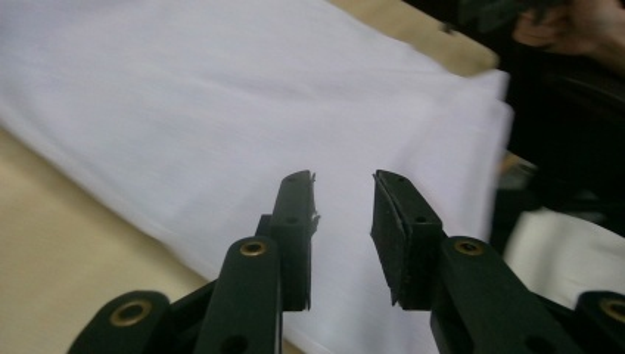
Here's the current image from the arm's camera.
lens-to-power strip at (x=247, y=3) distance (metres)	Power strip not visible
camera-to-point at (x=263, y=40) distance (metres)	0.30
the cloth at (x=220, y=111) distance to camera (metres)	0.23
